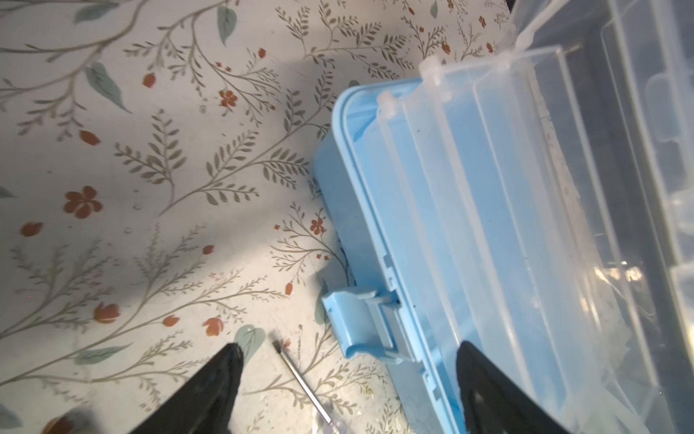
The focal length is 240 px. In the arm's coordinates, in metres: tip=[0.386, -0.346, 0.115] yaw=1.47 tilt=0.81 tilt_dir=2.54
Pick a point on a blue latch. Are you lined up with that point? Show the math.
Blue latch: at (357, 326)
Where the gripper would land if it went straight down: (285, 319)
Offset right in the image ~ 0.040 m
Offset up in the image ~ -0.003 m
Image right, in the arm's axes = (cos(yaw), sin(yaw)) = (cos(1.47), sin(1.47)) = (0.101, 0.995)
Image up, in the arm's axes = (-sin(yaw), cos(yaw)) = (-0.995, 0.101)
Move = offset right * image right + offset up * image up = 0.040 * (0.101, 0.995) + (-0.003) * (-0.995, 0.101) = (0.007, 0.039) m
Target = tip + move = (0.386, -0.346) + (0.007, 0.039) = (0.393, -0.307) m
Distance to move = sqrt(0.007**2 + 0.039**2) = 0.040 m
Lined up (within 0.02 m)? 0.040 >= 0.02, so no
